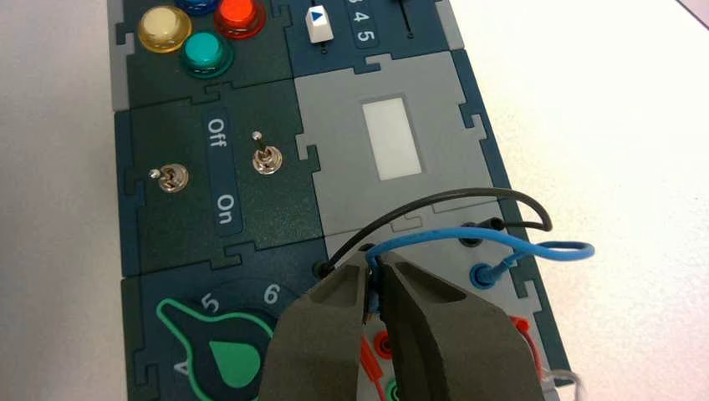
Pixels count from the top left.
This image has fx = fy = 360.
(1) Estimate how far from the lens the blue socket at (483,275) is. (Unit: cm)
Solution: 17.9
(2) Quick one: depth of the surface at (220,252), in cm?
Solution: 19.0
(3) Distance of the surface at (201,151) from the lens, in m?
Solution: 0.203
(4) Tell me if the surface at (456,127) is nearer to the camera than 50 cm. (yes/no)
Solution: yes
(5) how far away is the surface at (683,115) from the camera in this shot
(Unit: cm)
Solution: 30.7
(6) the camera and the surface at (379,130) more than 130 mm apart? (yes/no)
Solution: yes
